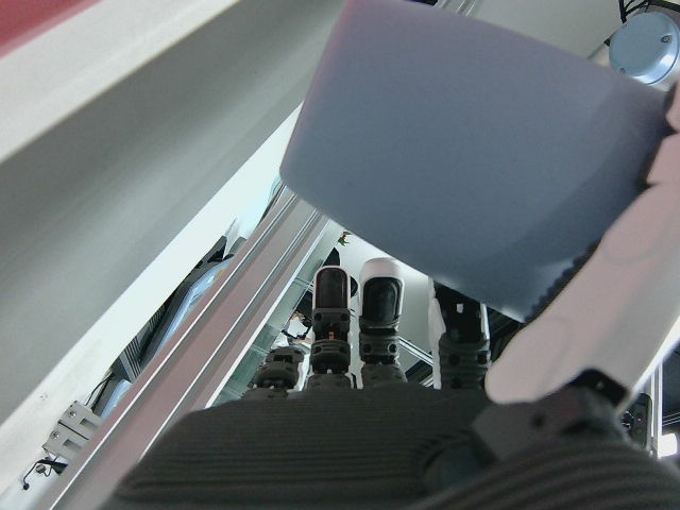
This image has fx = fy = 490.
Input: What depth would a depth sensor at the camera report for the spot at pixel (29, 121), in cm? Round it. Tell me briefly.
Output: Somewhere near 31 cm.
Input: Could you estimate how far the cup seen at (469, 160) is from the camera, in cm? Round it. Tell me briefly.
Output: 11 cm from the camera.
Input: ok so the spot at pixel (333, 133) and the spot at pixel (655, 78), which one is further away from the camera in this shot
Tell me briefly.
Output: the spot at pixel (655, 78)
